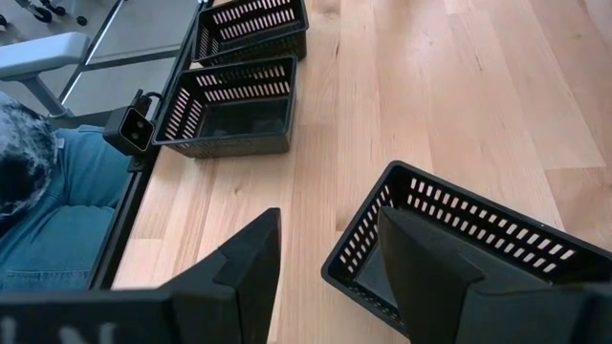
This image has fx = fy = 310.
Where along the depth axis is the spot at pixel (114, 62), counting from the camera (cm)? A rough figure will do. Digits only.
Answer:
238
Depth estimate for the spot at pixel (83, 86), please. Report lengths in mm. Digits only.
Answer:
2309
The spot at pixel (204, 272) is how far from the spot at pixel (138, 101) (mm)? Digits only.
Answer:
413
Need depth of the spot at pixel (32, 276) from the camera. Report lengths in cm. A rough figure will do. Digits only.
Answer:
45
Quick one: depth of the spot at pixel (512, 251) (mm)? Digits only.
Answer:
240
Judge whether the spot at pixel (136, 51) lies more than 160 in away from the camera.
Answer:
nope
